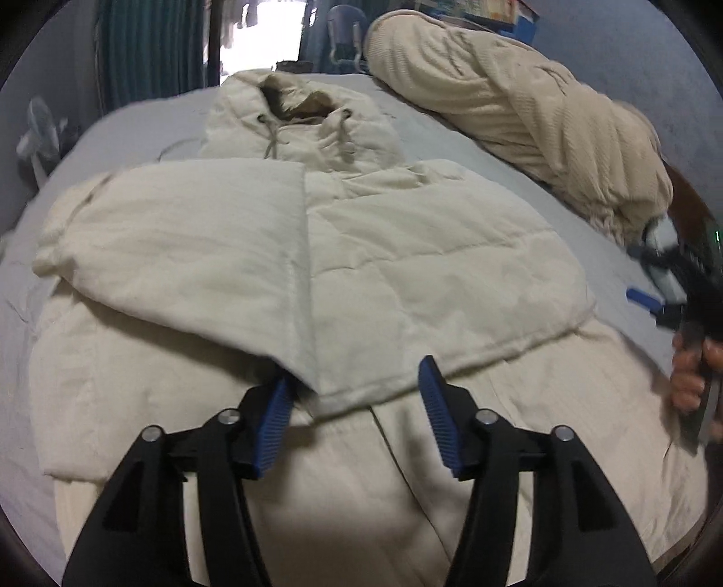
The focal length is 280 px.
- What's the range from the camera to the rumpled cream blanket at (520,118)?
- 0.50 m
- Camera-to-cream hooded puffer jacket at (407,271) range?
- 0.20 m
- camera-to-spot at (422,144) minus camera-to-spot at (478,496)?
- 0.45 m
- Please report the distance between the lens and the spot at (307,524).
- 0.10 m
- Could you estimate how far the spot at (486,185) is from the camera?
- 0.31 m
- How far apart are the rumpled cream blanket at (520,118) and the cream hooded puffer jacket at (407,271) in real space, point to point?
- 0.63 m
- Compute the norm of the vector from the spot at (422,144) to the spot at (572,197).
- 0.41 m
- Which would the camera see as farther away: the spot at (307,449) or the spot at (572,197)?
- the spot at (572,197)
